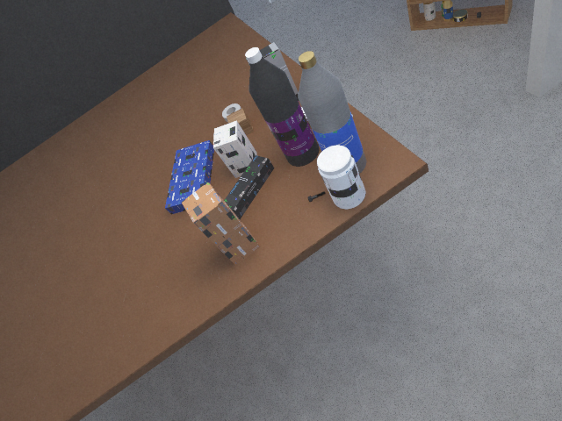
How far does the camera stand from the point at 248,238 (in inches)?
35.59

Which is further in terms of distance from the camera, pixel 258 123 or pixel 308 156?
pixel 258 123

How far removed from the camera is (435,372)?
5.002 ft

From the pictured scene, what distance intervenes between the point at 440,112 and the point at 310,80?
167.7 cm

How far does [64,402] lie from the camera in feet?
2.970

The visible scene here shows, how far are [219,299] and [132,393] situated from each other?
1376mm

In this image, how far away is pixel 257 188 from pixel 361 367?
0.980 meters

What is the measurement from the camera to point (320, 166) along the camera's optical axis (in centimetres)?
82.5

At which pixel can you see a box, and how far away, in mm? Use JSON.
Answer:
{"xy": [248, 185], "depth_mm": 1010}

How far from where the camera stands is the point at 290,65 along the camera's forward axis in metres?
1.304

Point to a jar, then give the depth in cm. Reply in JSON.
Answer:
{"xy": [341, 176], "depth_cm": 81.6}

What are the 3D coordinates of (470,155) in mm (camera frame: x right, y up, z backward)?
(916, 266, -1990)

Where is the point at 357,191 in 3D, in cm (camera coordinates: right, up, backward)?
(16.3, 4.0, -87.0)

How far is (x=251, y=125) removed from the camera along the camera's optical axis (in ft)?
3.900

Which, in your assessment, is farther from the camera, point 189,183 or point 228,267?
point 189,183

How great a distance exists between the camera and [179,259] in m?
1.015

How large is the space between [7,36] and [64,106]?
294 millimetres

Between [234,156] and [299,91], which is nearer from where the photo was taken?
[299,91]

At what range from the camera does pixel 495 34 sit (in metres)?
2.381
